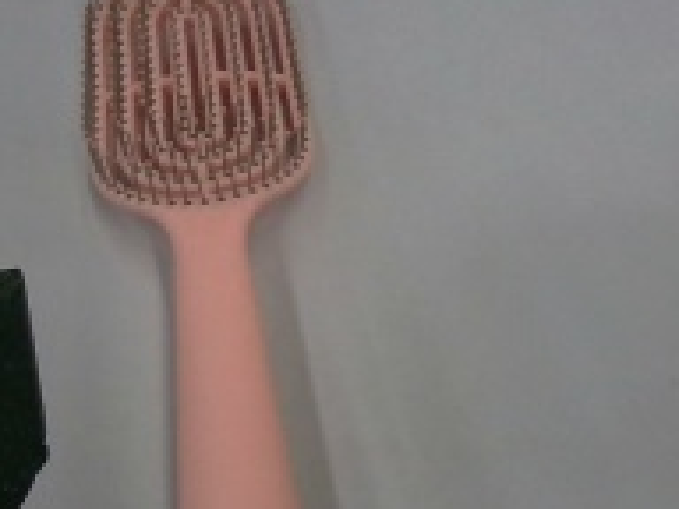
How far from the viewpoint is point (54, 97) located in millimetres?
268

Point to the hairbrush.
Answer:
(196, 231)

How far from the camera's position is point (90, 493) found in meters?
0.198

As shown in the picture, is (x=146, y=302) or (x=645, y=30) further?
(x=645, y=30)

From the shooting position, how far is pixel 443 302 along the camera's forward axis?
0.767ft

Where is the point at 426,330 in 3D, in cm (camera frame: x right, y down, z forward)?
(2.6, 2.3, 22.8)

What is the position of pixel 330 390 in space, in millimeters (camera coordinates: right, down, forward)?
(-3, 39, 217)

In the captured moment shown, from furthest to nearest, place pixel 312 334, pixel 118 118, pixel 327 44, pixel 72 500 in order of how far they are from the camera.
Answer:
pixel 327 44
pixel 118 118
pixel 312 334
pixel 72 500

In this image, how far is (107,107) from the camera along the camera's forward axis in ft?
0.826

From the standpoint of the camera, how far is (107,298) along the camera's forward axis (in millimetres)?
228

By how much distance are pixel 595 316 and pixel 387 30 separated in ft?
0.434

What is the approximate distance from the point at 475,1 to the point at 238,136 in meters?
0.119

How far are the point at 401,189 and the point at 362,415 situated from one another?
0.262ft

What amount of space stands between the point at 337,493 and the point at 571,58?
0.184 metres

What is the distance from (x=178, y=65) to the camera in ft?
0.844

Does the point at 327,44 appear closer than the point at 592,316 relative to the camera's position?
No

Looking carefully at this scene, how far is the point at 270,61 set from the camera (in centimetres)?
26.6

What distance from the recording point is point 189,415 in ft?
0.610
